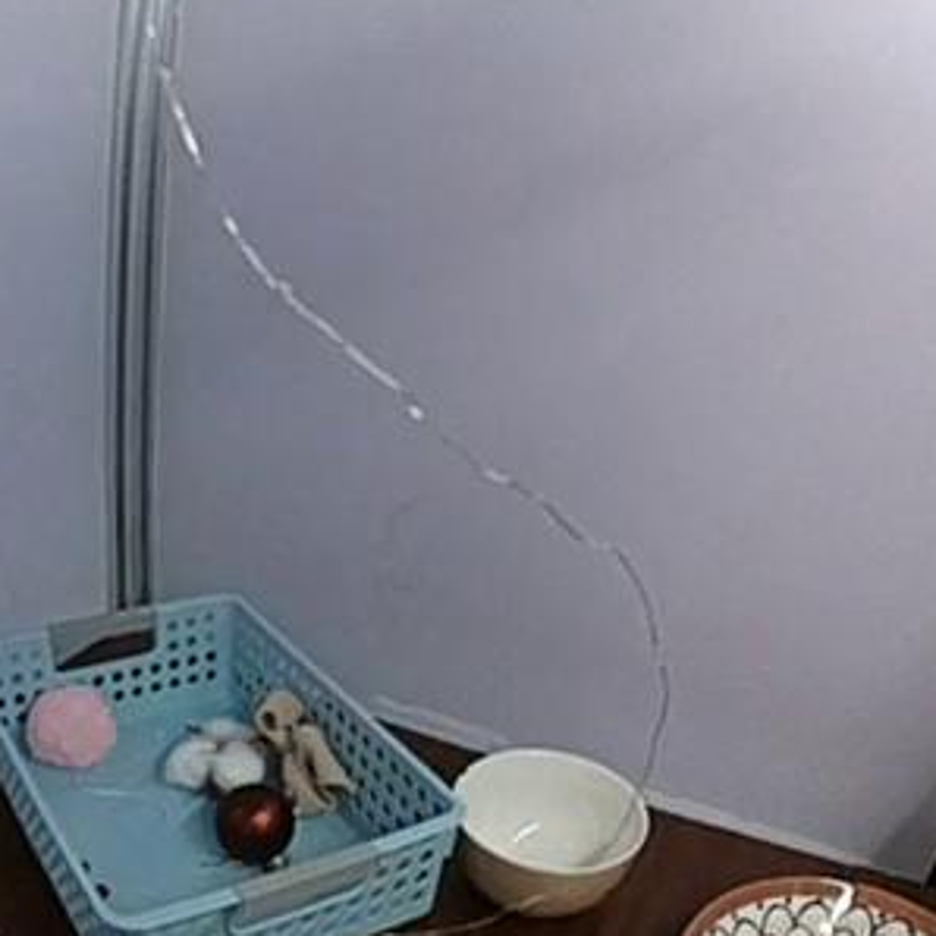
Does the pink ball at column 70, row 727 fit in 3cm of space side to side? No
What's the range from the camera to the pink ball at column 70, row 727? 67.2cm
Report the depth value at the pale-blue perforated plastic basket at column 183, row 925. 47.5cm
